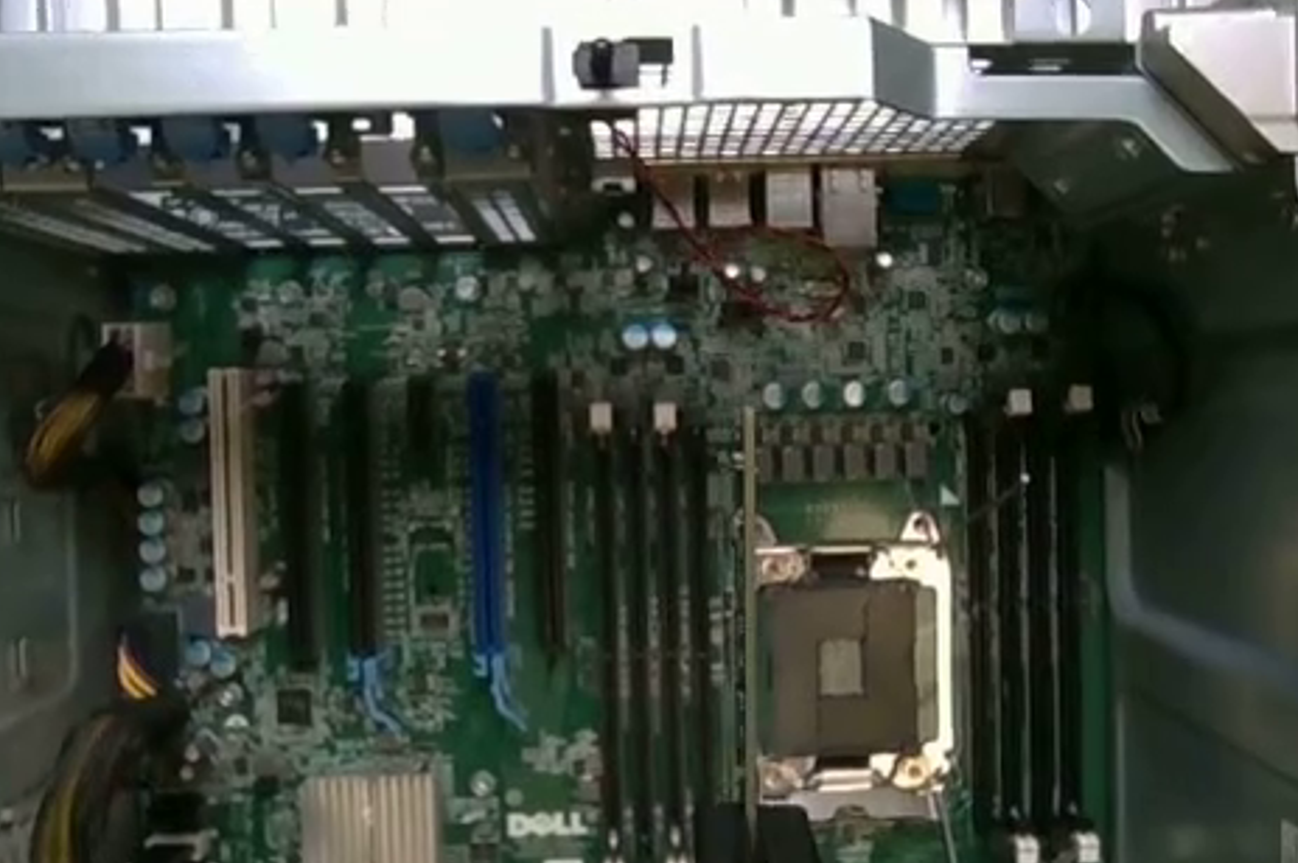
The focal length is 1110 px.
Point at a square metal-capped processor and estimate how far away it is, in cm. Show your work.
Pixel: (836, 634)
Endpoints: (841, 581), (841, 755)
Size in pixels = 755 - 581 = 174 px
Physical size ≈ 5.9 cm
Distance = focal length * physical size / size in pixels = 1110 * 5.9 / 174 = 37.6 cm
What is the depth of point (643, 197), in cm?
36.7
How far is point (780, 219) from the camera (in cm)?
34.3
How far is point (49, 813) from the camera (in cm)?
28.1
